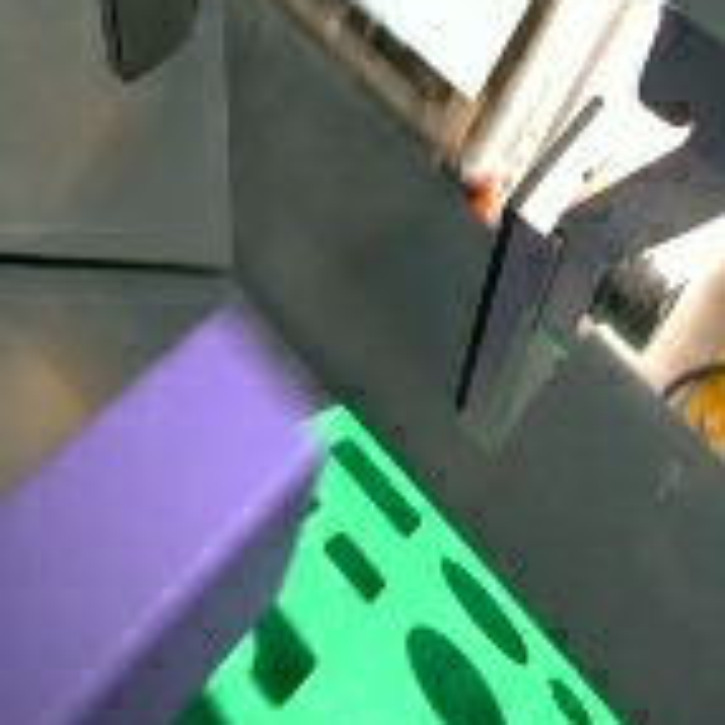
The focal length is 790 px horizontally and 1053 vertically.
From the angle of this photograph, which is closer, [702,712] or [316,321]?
[702,712]

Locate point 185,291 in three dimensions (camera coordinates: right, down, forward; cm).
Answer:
(-12.7, -3.8, 55.3)

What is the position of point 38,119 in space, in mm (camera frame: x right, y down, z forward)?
(-190, -107, 443)

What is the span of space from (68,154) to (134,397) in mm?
350

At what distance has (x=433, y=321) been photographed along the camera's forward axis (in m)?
0.588

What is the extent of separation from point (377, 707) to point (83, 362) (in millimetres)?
215

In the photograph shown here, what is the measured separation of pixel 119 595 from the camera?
0.137 meters

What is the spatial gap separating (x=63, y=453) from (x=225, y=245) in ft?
1.599

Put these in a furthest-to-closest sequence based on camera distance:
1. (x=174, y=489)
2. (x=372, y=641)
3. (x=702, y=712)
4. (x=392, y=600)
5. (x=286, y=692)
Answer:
(x=702, y=712) > (x=392, y=600) > (x=372, y=641) > (x=286, y=692) > (x=174, y=489)

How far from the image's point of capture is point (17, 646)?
128mm

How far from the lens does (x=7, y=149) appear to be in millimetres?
420

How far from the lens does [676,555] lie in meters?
0.537

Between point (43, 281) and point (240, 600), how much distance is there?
1.042 feet

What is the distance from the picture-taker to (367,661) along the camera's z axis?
1.004 feet

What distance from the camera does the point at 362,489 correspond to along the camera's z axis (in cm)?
44.0

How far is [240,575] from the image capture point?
0.160 meters

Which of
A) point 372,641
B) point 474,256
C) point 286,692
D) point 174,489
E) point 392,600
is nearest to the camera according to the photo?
point 174,489

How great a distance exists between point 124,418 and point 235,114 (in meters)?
0.521

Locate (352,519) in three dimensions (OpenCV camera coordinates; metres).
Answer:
(-0.006, 0.055, 0.375)

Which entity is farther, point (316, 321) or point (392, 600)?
point (316, 321)

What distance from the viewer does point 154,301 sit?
1.684 feet

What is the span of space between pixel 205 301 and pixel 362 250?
0.407 feet
